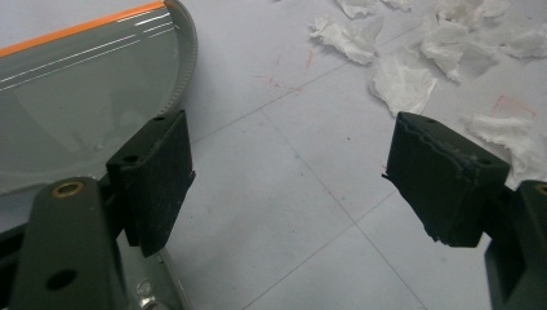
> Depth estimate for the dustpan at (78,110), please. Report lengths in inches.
Roughly 7.0 inches.
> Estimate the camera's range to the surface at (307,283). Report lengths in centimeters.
Somewhere near 13.7 centimeters.
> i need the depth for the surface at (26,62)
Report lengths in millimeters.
Depth: 194 millimeters.
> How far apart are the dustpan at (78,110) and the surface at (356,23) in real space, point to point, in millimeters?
218 millimeters
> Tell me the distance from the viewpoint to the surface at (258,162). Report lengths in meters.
Roughly 0.168 meters from the viewpoint.
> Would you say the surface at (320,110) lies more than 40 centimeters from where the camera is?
No.
